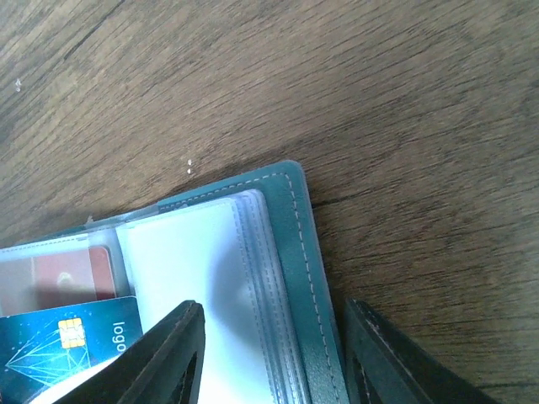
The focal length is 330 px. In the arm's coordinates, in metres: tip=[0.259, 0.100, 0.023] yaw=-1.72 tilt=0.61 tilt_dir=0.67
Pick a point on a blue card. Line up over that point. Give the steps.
Blue card: pixel (47, 345)
Spot straight below the gripper: (275, 318)
Offset right in the picture ≈ -0.085 m
Offset up in the picture ≈ -0.020 m
Picture right, in the arm's axes = (cos(yaw), sin(yaw)) = (cos(-1.72), sin(-1.72)) = (-0.149, -0.989)
Picture up, in the arm's axes = (-sin(yaw), cos(yaw)) = (0.989, -0.149)
Move = offset right × picture right + offset up × picture up = -0.085 × (-0.149, -0.989) + (-0.020) × (0.989, -0.149) = (-0.007, 0.087) m
New position = tip + move = (0.259, 0.100) + (-0.007, 0.087) = (0.252, 0.187) m
Distance to move = √((-0.007)² + 0.087²) = 0.087 m
Lined up before moving (within 0.02 m)? 0.087 ≥ 0.02, so no
